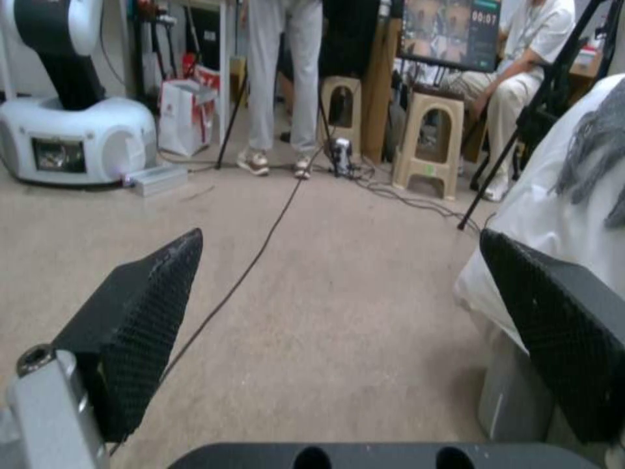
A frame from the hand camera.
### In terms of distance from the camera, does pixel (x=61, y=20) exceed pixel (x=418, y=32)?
no

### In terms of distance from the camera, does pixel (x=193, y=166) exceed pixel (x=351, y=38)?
no

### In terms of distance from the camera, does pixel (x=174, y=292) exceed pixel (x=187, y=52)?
no

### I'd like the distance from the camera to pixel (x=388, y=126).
6.3 feet

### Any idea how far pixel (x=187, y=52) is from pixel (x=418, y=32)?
5.7 feet

